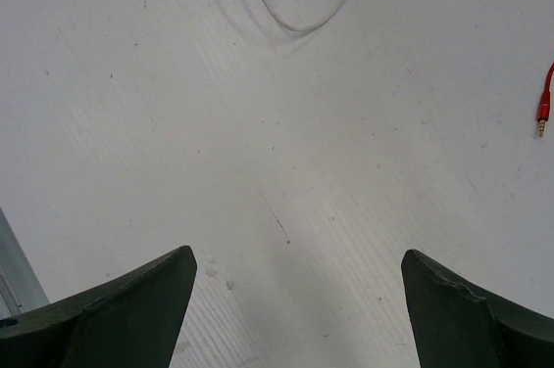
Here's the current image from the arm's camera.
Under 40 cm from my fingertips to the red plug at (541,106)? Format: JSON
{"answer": true}
